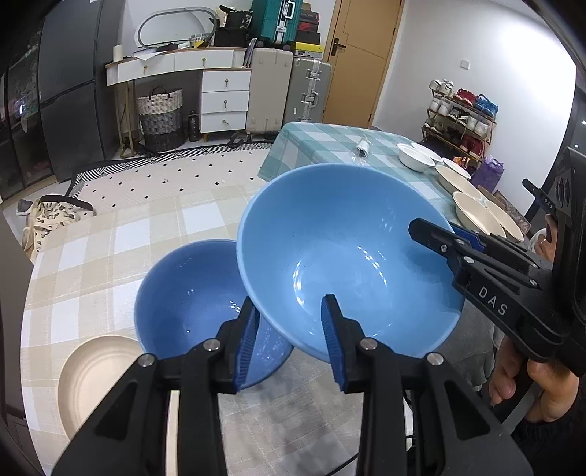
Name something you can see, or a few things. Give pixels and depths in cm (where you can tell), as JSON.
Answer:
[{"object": "large blue bowl", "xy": [348, 256], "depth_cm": 20.2}, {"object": "bag", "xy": [51, 215]}, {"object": "cream plate", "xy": [98, 377]}, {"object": "beige checked table", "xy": [110, 264], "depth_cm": 29.6}]

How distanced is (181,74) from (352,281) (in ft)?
6.09

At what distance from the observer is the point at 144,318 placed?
18.9cm

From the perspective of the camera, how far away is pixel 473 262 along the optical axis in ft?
0.31

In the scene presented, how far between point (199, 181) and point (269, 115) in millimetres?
827

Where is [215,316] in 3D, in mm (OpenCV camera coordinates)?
(-96, 93, 265)

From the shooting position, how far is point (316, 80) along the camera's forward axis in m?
1.40

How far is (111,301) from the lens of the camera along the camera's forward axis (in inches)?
10.01

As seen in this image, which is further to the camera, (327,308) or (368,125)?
(368,125)

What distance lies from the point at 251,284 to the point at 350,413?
232 mm

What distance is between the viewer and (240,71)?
1.18 metres

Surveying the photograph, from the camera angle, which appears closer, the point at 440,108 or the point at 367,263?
the point at 367,263

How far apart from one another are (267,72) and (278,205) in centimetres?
159.9

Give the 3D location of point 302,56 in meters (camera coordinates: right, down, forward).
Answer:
(0.088, -1.420, 1.282)

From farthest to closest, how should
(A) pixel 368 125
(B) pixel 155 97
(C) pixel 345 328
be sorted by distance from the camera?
(A) pixel 368 125
(B) pixel 155 97
(C) pixel 345 328

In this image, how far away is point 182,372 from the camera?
59 millimetres

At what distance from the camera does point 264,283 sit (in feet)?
0.46

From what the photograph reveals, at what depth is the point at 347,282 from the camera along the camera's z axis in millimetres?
191
